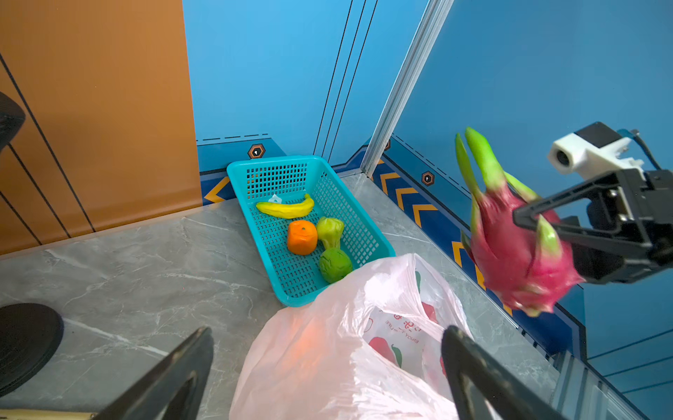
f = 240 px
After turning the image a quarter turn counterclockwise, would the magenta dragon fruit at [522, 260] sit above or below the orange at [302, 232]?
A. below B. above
B
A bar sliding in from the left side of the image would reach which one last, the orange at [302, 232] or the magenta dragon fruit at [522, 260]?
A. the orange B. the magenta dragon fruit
B
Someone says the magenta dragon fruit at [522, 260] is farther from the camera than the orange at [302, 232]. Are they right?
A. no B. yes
A
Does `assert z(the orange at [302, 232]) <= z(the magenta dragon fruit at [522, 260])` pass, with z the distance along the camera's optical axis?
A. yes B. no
B
